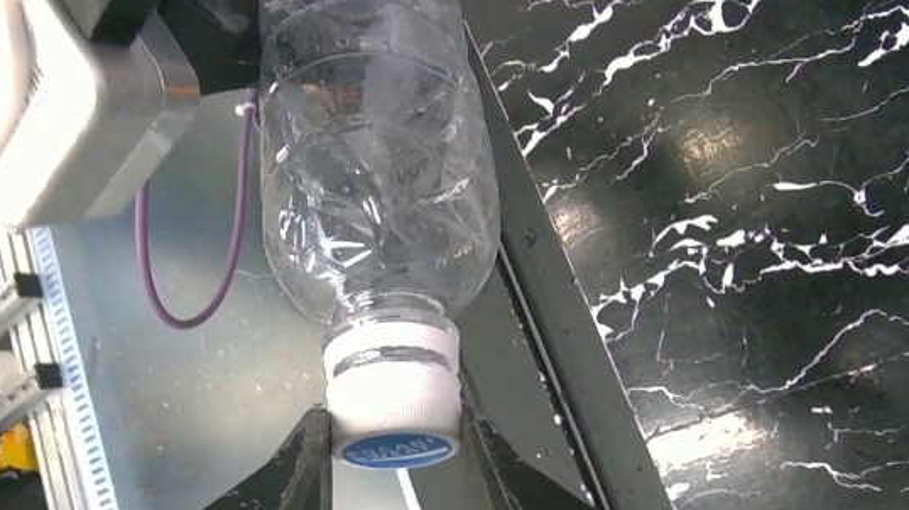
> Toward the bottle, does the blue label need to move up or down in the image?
Up.
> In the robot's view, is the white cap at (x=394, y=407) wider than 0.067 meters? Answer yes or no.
No.
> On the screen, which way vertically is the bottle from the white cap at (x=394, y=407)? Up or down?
Up.
